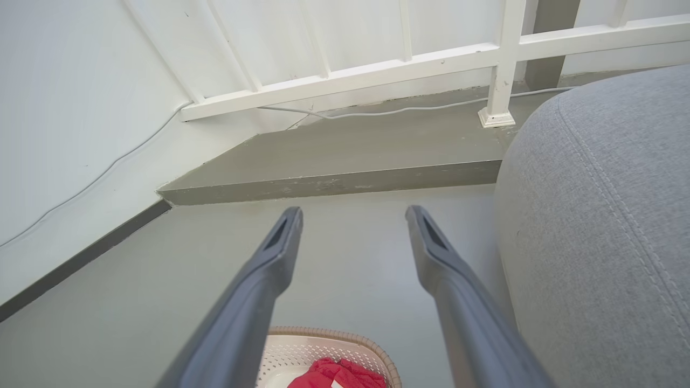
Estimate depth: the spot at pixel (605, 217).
18.3 cm or so.
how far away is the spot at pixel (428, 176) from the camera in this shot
Its depth is about 59.2 cm.
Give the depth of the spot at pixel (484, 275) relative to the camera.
I'd say 45.4 cm.
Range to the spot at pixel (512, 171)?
Estimated at 32.0 cm.
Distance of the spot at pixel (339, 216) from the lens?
That's 63.2 cm.
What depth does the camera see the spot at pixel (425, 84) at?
76.7 cm from the camera.
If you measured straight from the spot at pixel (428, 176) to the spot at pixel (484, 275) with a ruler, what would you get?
Close to 23.3 cm.
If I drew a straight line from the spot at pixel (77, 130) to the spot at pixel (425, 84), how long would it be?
It comes to 91.2 cm.
